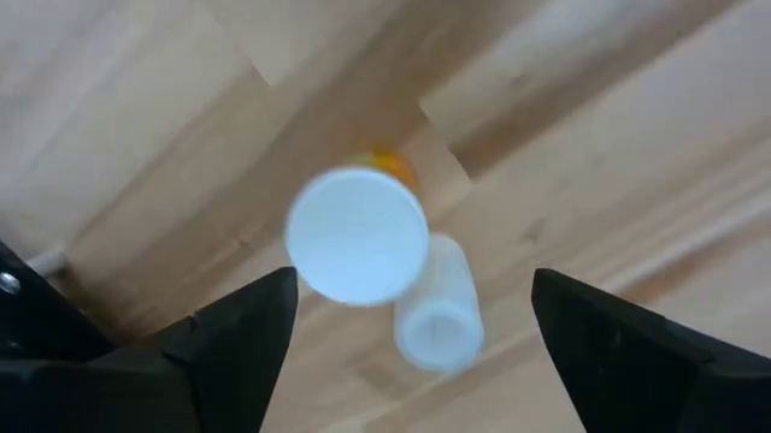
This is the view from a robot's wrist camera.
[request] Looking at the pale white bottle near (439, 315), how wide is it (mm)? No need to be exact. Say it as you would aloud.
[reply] thirty-one millimetres
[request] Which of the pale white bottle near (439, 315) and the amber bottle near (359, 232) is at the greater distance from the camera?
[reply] the pale white bottle
